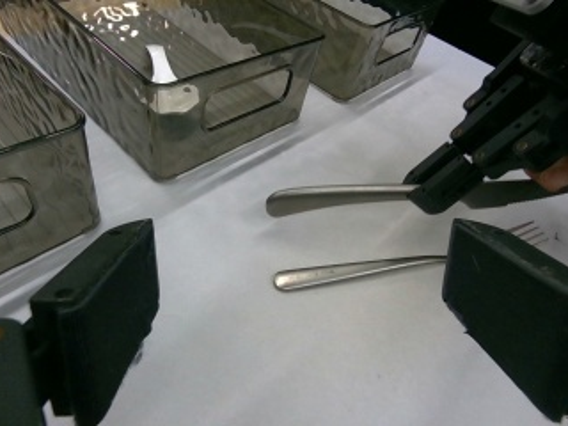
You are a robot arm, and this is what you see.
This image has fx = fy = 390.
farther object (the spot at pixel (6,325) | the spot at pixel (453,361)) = spot at pixel (453,361)
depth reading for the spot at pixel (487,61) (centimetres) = 63.4
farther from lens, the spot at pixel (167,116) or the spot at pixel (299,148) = spot at pixel (299,148)
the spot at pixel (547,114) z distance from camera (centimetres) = 19.6
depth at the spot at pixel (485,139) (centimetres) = 24.2
